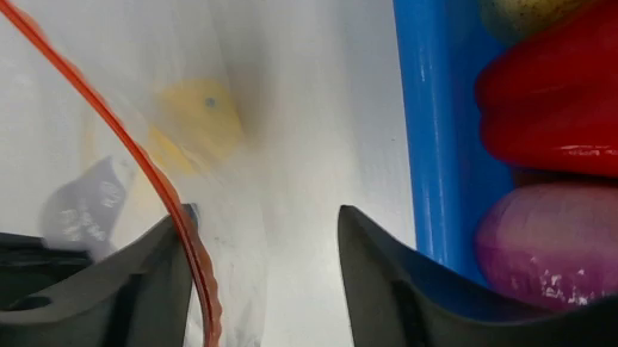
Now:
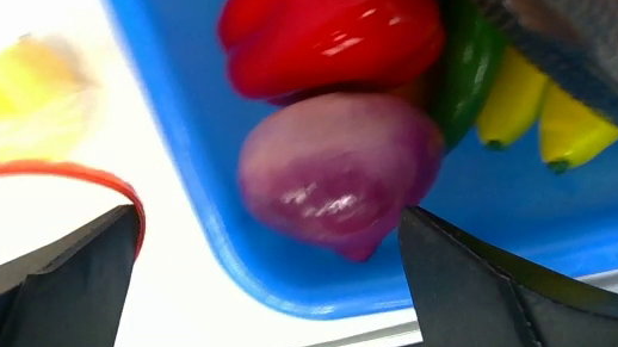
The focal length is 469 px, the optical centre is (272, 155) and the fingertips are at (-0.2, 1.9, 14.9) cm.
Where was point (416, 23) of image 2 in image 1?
out of view
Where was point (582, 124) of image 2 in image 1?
out of view
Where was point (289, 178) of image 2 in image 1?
[569, 265]
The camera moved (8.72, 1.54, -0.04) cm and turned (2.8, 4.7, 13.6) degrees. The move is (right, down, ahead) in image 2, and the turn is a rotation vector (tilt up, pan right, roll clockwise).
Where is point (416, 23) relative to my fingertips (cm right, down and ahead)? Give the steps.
Match in image 1: out of view, so can't triangulate
Depth by eye ~ 16.1 cm
Right of the camera = (x - centre x) * depth / focal length = (416 - 272) * 16.1 / 469 = 4.9 cm
Down from the camera = (y - centre y) * depth / focal length = (23 - 155) * 16.1 / 469 = -4.5 cm
Offset = (right, down, depth) - fingertips = (4.9, -4.5, 16.1) - (-0.2, 1.9, 14.9) = (5.1, -6.4, 1.2) cm
If I closed now, would that point be between the fingertips? no
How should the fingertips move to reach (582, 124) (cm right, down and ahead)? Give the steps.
Match in image 1: out of view, so can't triangulate
Depth by eye ~ 17.5 cm
Right of the camera ~ 11.8 cm
Down from the camera ~ -1.2 cm
Offset = (right, down, depth) - fingertips = (11.8, -1.2, 17.5) - (-0.2, 1.9, 14.9) = (12.0, -3.1, 2.6) cm
If I closed now, would that point be between the fingertips? no
